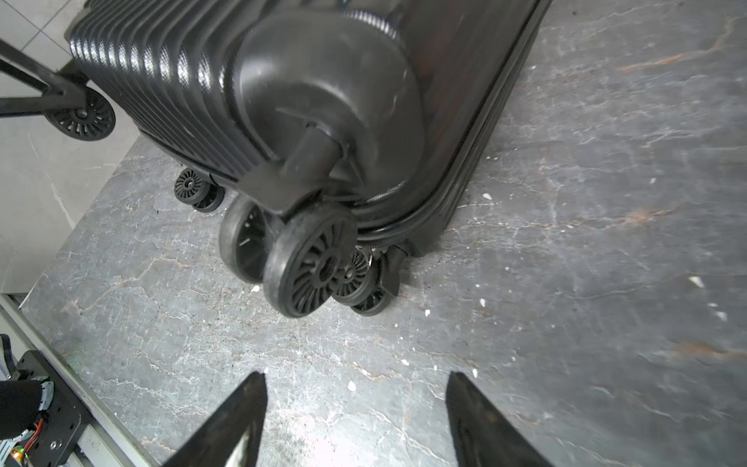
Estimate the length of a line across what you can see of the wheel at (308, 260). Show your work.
Actual span: about 4.7 cm
Edges: (285, 315), (332, 203)
Apparent span = sqrt((332 - 285)^2 + (315 - 203)^2) = 121 px
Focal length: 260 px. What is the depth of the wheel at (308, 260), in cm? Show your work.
Distance from the camera = focal length * actual span / apparent span = 260 * 4.7 / 121 = 10.1 cm
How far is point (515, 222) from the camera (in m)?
0.26
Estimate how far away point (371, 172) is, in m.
0.12
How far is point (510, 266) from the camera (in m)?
0.25
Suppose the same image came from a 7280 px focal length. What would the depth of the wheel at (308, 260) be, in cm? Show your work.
Distance from the camera = focal length * actual span / apparent span = 7280 * 4.7 / 121 = 282.8 cm
